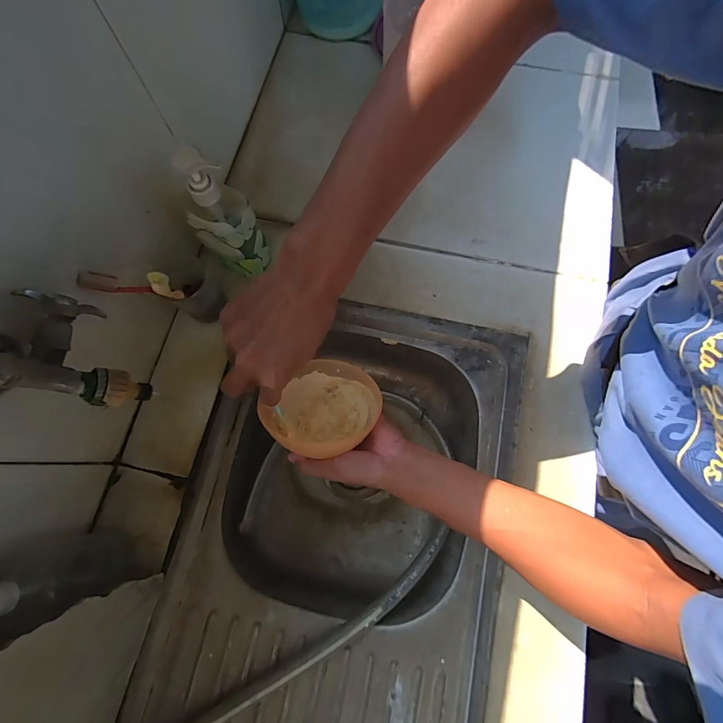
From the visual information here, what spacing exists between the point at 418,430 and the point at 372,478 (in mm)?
238

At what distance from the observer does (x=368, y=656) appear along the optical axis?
42.8cm

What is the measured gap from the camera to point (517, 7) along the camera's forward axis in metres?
0.216

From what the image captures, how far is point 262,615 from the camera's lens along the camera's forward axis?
1.451ft

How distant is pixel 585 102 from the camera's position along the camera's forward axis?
0.601 m

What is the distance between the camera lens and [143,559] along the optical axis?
1.480 ft

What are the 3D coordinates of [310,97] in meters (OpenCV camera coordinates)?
(-0.086, -0.442, 0.623)

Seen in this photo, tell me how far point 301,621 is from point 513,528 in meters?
0.284

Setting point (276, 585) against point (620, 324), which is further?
point (276, 585)

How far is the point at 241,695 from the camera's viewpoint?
406 millimetres

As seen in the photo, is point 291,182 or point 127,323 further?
point 291,182

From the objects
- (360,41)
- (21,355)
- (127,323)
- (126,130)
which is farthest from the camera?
(360,41)

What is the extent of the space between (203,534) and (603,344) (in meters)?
0.541

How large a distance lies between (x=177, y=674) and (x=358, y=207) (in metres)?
0.532

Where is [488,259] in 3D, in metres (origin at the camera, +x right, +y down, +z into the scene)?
(0.191, -0.153, 0.558)

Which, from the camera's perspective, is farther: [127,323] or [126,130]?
[127,323]

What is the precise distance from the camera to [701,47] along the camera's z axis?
20.3cm

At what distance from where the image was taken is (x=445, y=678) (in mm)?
417

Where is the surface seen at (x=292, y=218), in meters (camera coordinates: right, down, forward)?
(-0.108, -0.225, 0.586)

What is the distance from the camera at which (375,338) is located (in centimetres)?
54.7

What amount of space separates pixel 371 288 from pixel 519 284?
21.6cm

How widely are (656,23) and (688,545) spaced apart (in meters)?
0.315

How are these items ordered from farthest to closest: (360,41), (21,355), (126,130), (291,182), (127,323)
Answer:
(360,41), (291,182), (127,323), (126,130), (21,355)
